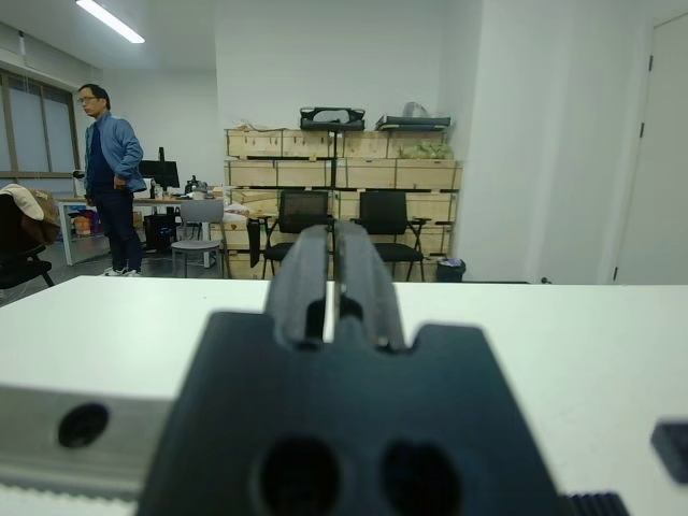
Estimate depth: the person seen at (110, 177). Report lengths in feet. 7.7
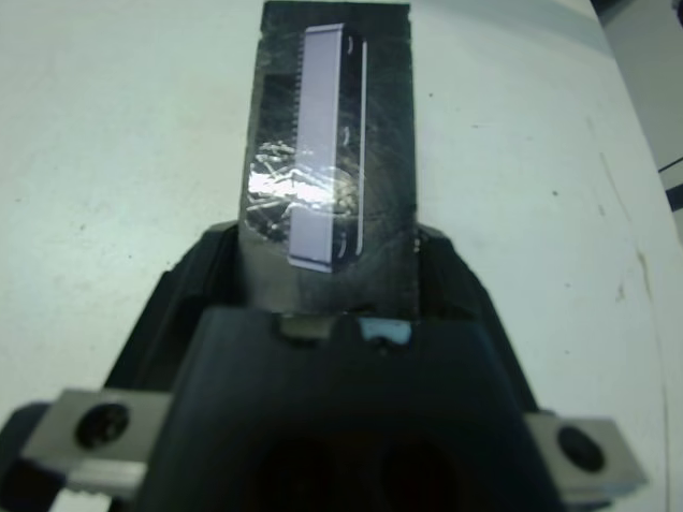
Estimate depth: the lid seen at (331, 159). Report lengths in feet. 0.3
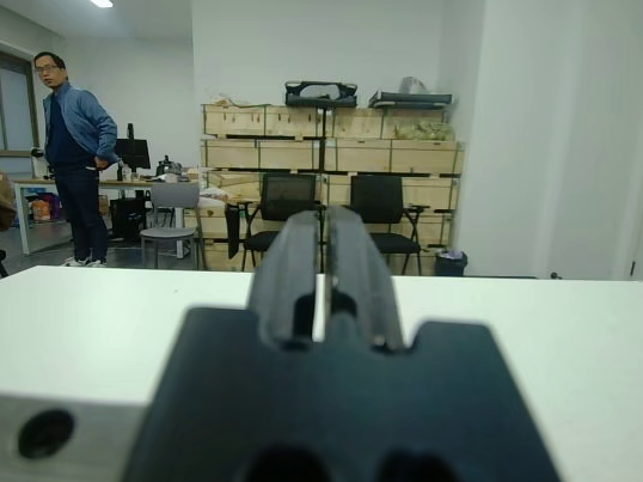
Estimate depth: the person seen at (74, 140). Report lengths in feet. 7.7
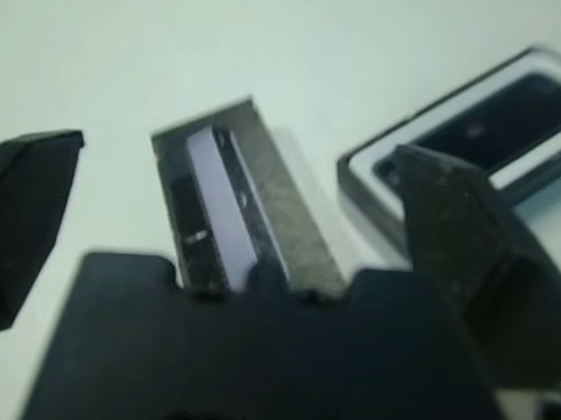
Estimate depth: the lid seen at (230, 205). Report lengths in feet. 0.5
